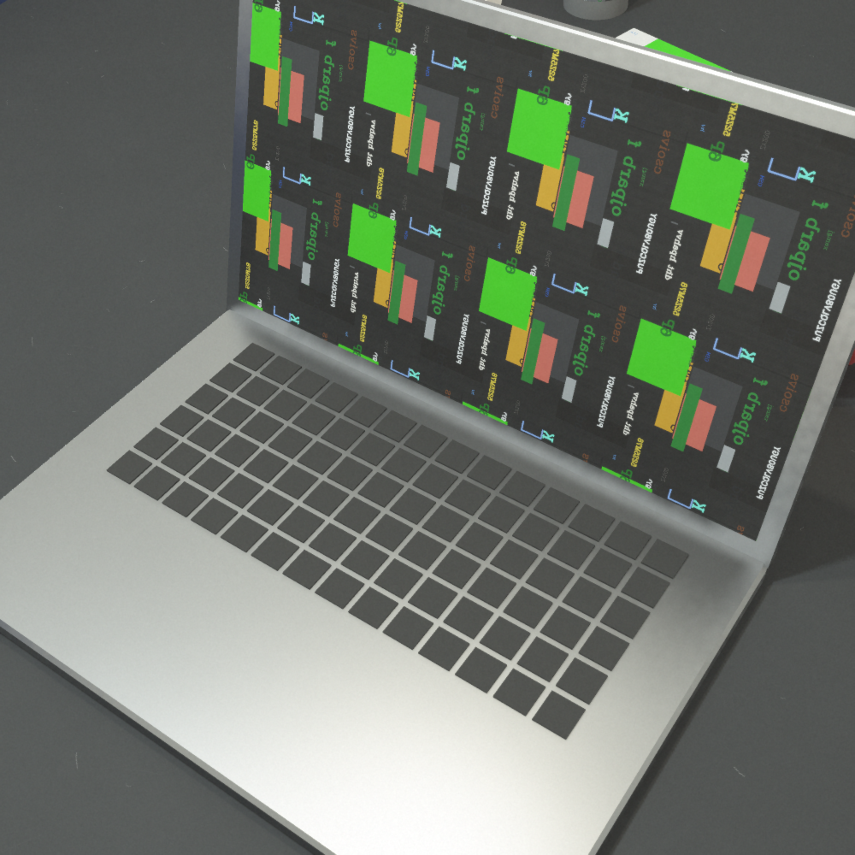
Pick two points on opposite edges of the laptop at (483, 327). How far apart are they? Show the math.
True span ≈ 34.0 cm
Opposite edges: (252, 810), (621, 40)
Apparent span = √((621 − 252)² + (810 − 40)²) = 854 px
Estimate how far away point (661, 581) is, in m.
0.514
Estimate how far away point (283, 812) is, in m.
0.447
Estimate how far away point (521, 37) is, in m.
0.487
